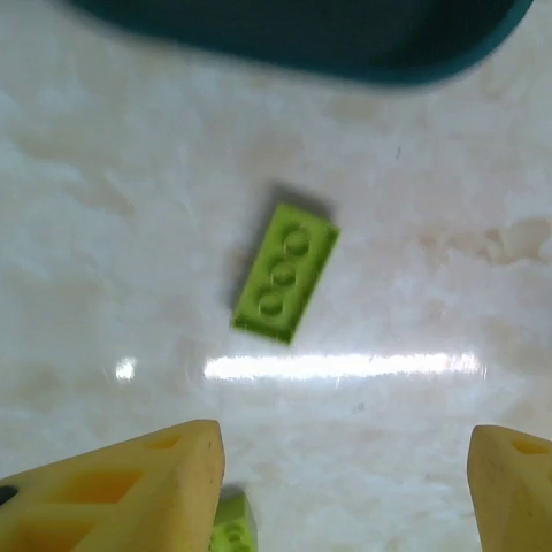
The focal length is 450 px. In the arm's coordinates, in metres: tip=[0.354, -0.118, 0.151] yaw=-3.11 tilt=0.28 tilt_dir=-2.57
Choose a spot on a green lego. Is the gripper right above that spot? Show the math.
Green lego: at (285, 273)
Where the gripper would land: (281, 270)
Error right in the image ≈ 0.002 m
Error up in the image ≈ -0.001 m
Image right, in the arm's axes = (cos(yaw), sin(yaw)) = (cos(-3.11), sin(-3.11)) = (-1.000, -0.032)
Image up, in the arm's axes = (-sin(yaw), cos(yaw)) = (0.032, -1.000)
Move = error right * image right + error up * image up = 0.002 * (-1.000, -0.032) + (-0.001) * (0.032, -1.000) = (-0.002, 0.001) m
New position = tip + move = (0.354, -0.118) + (-0.002, 0.001) = (0.352, -0.117) m
Length of the move = sqrt((-0.002)^2 + 0.001^2) = 0.002 m
Lined up (within 0.02 m)? 0.002 < 0.02, so yes
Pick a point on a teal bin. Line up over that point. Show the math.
Teal bin: at (328, 40)
Where the gripper would land: (281, 270)
Error right in the image ≈ 0.023 m
Error up in the image ≈ 0.099 m
Image right, in the arm's axes = (cos(yaw), sin(yaw)) = (cos(-3.11), sin(-3.11)) = (-1.000, -0.032)
Image up, in the arm's axes = (-sin(yaw), cos(yaw)) = (0.032, -1.000)
Move = error right * image right + error up * image up = 0.023 * (-1.000, -0.032) + 0.099 * (0.032, -1.000) = (-0.020, -0.100) m
New position = tip + move = (0.354, -0.118) + (-0.020, -0.100) = (0.334, -0.218) m
Length of the move = sqrt((-0.020)^2 + (-0.100)^2) = 0.102 m
Lined up before the move (within 0.02 m)? 0.102 >= 0.02, so no
